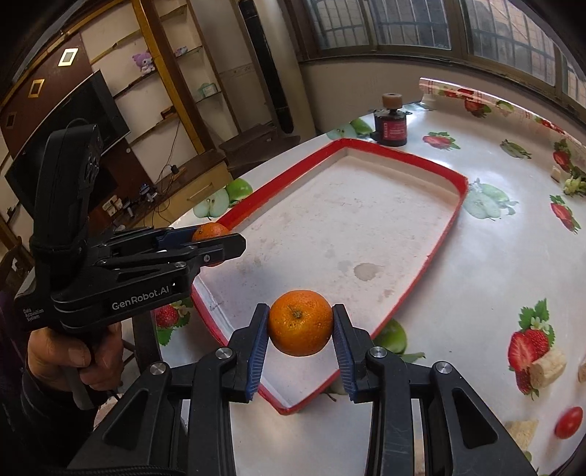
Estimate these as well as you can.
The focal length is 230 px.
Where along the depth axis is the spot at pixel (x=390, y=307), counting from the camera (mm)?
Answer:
171
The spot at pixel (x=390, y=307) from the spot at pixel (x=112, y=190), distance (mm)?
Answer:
2187
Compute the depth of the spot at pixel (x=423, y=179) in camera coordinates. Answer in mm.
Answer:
254
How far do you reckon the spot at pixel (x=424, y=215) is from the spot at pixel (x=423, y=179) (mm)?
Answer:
70
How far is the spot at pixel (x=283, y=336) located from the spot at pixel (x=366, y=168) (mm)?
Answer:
275
